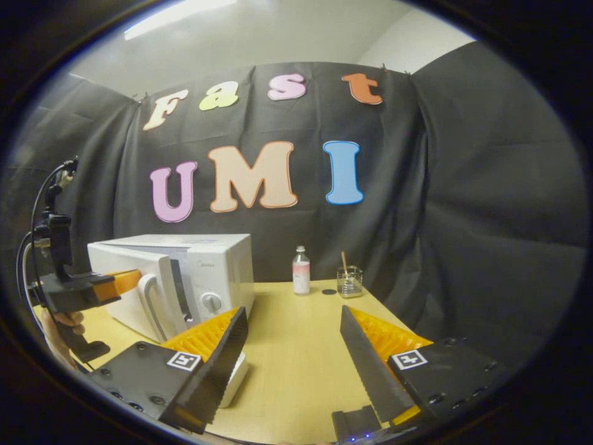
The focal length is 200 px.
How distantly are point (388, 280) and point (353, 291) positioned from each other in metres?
0.327

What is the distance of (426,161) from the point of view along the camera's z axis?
0.764 meters

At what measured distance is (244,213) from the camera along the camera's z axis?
0.789m

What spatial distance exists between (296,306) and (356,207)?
0.505 metres

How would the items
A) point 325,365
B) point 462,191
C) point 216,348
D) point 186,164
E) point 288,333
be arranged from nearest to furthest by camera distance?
point 216,348 → point 325,365 → point 288,333 → point 462,191 → point 186,164

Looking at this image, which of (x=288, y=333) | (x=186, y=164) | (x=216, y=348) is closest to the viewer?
(x=216, y=348)

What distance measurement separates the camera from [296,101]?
30.69 inches

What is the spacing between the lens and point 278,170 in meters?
0.782

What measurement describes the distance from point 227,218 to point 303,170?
1.268 ft

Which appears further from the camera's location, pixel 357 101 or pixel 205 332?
pixel 357 101

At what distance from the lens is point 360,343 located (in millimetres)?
90

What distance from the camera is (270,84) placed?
0.785m

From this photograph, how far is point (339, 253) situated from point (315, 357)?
1.803 ft

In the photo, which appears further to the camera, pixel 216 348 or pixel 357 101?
pixel 357 101

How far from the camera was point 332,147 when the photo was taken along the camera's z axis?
78.3 cm

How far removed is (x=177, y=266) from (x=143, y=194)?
2.451 feet

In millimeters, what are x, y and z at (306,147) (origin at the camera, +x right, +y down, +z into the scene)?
(43, -358, 781)

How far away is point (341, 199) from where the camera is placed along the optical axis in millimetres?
798

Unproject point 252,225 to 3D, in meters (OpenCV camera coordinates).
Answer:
(-0.179, 0.012, 0.793)

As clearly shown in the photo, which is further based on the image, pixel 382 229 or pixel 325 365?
pixel 382 229

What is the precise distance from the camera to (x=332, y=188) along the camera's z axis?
2.603ft

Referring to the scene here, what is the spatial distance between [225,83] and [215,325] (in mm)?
1216

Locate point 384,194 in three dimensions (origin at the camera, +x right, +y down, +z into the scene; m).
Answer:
(0.377, -0.138, 0.786)
